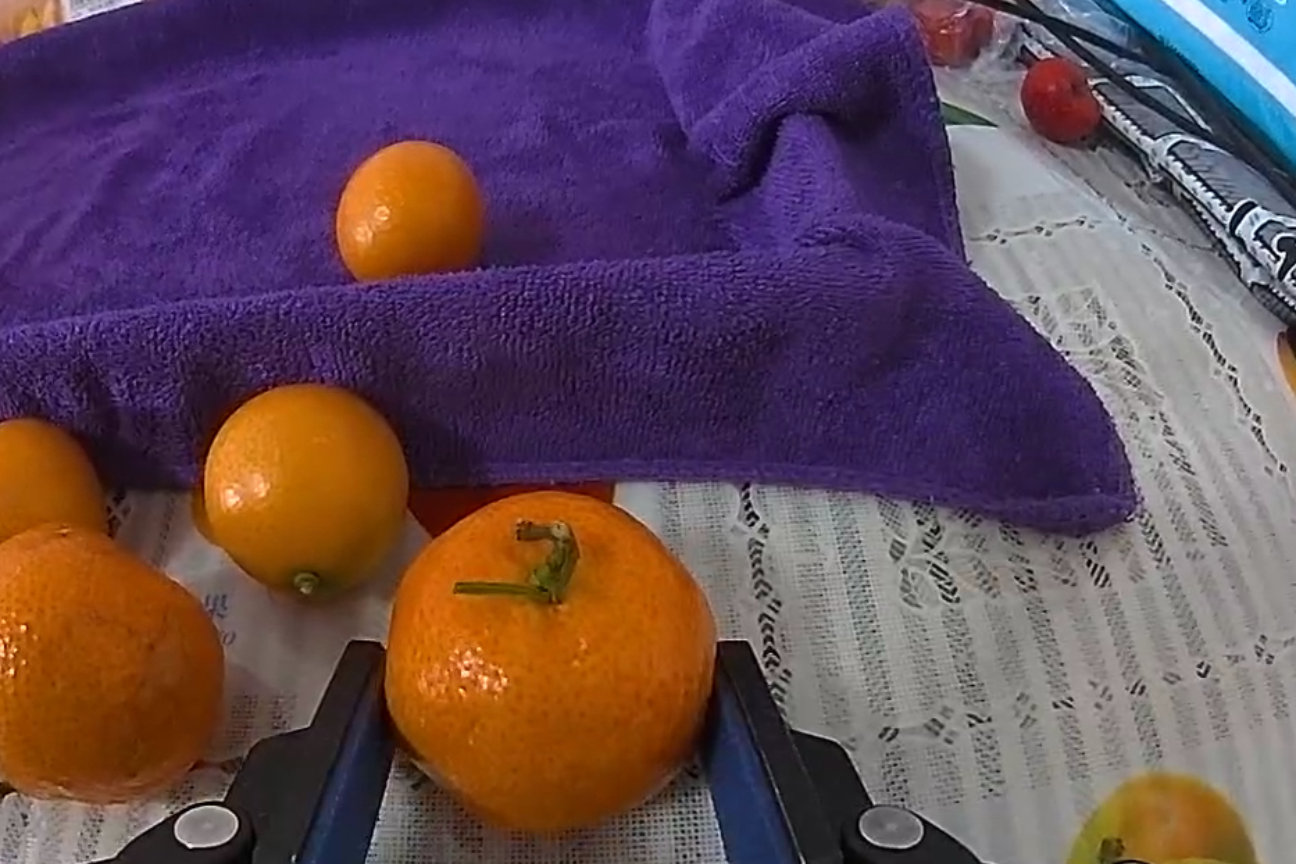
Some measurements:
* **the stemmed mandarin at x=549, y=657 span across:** 4 centimetres.
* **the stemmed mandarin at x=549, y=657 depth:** 10 centimetres.
